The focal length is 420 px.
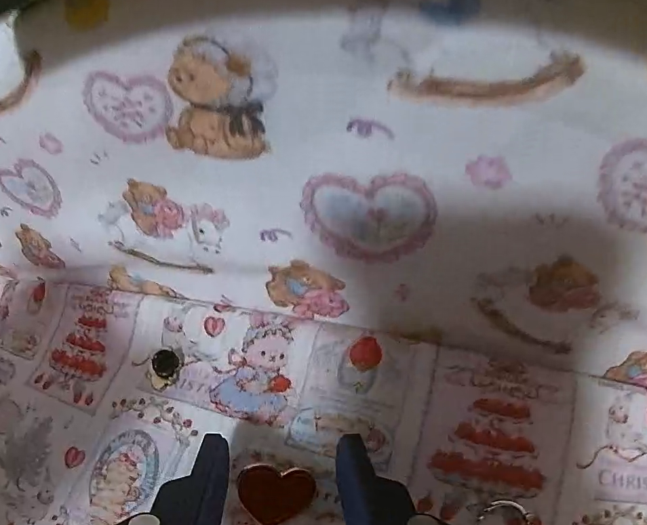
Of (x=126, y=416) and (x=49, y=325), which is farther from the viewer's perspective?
(x=49, y=325)

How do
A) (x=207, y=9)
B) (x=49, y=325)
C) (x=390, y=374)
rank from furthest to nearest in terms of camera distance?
(x=49, y=325) > (x=390, y=374) > (x=207, y=9)

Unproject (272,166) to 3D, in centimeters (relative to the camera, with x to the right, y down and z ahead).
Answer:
(-1.3, -2.6, 10.9)

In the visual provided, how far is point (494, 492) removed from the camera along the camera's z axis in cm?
11.0

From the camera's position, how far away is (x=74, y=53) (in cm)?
8.9

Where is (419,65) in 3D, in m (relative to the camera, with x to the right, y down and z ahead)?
(0.020, -0.042, 0.078)

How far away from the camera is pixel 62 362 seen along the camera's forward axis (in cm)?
16.3

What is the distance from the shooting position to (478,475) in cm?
11.4

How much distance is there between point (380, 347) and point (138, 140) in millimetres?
104

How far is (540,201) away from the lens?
9.2cm

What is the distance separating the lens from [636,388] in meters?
0.121

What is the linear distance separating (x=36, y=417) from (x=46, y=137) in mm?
120

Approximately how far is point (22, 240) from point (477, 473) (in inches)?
8.76

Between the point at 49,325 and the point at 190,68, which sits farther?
the point at 49,325

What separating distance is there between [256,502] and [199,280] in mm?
85

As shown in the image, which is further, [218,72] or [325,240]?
[325,240]

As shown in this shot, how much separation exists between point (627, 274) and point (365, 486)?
0.092m

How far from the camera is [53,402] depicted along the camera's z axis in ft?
0.483

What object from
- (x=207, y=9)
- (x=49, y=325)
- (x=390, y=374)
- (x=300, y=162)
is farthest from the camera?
(x=49, y=325)

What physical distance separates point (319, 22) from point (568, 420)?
13.9 centimetres

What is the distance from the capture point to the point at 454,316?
5.26 inches

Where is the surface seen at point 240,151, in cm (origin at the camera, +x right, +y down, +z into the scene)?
(-2.1, -3.0, 10.7)

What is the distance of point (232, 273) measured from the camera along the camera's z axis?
0.148 metres
